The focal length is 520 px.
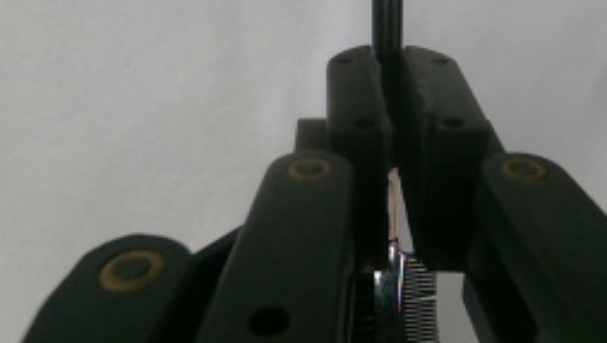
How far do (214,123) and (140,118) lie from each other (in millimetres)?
21

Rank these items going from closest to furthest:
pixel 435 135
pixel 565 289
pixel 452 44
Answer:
pixel 565 289 < pixel 435 135 < pixel 452 44

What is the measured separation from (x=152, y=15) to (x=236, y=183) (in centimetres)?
5.3

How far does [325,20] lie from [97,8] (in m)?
0.06

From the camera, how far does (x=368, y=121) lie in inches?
3.50

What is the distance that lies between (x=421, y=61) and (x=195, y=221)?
0.286 ft

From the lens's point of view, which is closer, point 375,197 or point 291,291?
point 291,291

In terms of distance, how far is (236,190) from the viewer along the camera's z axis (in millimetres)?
157

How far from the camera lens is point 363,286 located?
0.324ft

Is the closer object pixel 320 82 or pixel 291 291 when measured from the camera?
pixel 291 291

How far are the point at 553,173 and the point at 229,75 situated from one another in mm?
101

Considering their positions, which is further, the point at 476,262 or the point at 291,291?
the point at 476,262

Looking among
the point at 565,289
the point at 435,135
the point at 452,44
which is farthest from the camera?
the point at 452,44

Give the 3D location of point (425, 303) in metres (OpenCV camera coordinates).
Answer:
(0.024, 0.026, 0.103)

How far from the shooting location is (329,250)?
0.06 meters

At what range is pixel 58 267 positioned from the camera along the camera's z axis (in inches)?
6.39

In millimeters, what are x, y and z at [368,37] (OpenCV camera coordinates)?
(19, -39, 148)

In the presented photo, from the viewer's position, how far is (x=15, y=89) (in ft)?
0.51

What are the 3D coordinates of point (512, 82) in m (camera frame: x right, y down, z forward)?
(0.063, -0.027, 0.150)

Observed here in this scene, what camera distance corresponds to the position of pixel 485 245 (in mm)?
78

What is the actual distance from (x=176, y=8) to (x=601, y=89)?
0.420 ft

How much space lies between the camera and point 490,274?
7.8cm

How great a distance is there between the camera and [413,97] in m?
0.09
